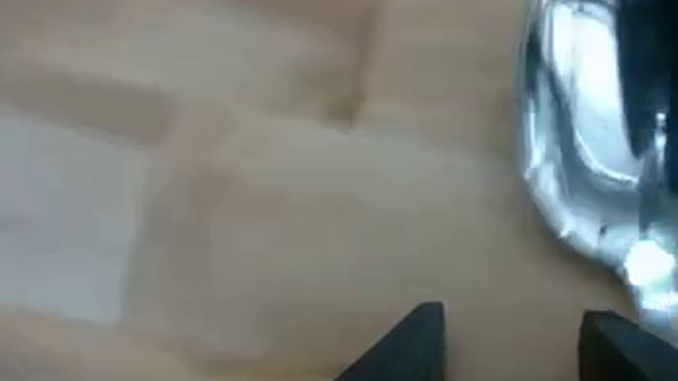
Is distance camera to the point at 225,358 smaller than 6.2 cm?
nope
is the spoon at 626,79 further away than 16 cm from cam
nope
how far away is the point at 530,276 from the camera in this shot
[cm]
I'd estimate 10.6 cm.
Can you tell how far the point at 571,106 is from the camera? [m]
Around 0.100 m.
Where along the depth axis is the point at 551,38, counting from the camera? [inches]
Somewhere near 4.0 in.
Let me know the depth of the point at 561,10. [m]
Close to 0.101 m.
